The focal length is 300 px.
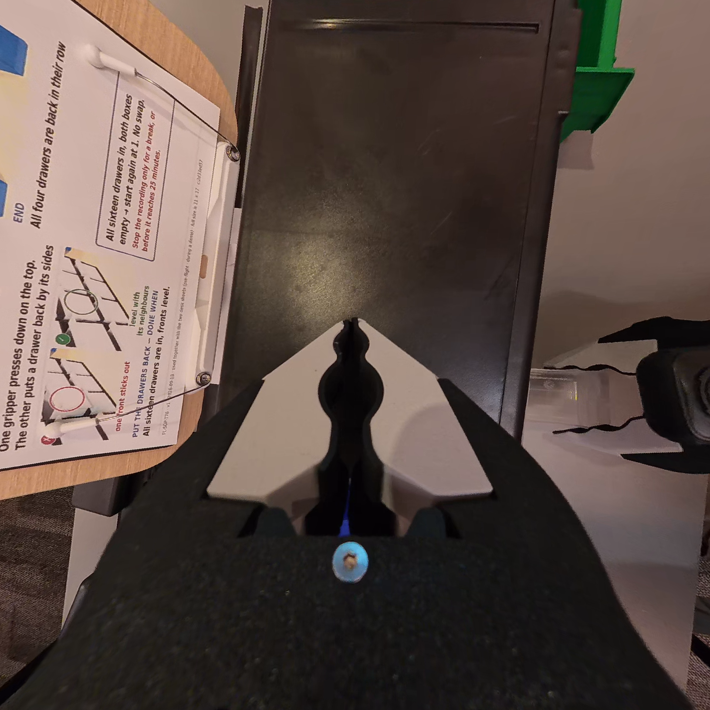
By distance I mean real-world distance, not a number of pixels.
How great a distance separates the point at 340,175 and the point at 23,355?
0.212m

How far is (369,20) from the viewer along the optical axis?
0.155m

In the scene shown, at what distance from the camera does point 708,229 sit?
13.18 inches

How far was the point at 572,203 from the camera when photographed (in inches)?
13.72

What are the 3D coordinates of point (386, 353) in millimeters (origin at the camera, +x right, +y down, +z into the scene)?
(12, 0, 110)

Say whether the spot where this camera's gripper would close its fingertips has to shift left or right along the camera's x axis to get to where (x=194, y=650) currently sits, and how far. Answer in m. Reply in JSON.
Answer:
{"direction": "left", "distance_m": 0.022}

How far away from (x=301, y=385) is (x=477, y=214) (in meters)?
0.124

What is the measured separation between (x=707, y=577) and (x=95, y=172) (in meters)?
1.612

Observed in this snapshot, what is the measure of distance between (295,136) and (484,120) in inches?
3.81

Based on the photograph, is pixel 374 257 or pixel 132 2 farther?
pixel 132 2

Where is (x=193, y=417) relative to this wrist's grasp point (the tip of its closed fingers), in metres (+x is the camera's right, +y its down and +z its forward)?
(-0.140, 0.069, 0.107)

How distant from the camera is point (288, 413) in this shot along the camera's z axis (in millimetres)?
84

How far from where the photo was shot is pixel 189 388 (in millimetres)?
246

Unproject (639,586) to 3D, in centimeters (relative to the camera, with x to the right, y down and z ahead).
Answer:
(32.1, 26.0, 33.5)

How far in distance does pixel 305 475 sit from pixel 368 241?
0.405 ft

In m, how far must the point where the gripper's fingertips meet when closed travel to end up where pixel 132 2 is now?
0.278

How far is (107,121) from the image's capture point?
0.646 feet

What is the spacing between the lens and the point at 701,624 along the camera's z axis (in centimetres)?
89.7

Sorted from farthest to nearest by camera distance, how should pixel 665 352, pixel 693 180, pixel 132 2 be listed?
pixel 693 180 > pixel 132 2 > pixel 665 352

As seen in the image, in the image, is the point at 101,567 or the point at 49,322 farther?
the point at 49,322

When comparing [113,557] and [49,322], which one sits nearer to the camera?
[113,557]

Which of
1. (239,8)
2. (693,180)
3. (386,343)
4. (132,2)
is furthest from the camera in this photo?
(239,8)

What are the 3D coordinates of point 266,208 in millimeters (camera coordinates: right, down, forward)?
(-47, -79, 160)

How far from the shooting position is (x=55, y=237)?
183 millimetres

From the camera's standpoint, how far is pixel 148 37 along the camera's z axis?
0.212m

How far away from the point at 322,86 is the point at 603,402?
0.363m

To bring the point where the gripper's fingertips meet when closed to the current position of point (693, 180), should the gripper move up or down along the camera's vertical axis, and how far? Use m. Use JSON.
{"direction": "up", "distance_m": 0.183}
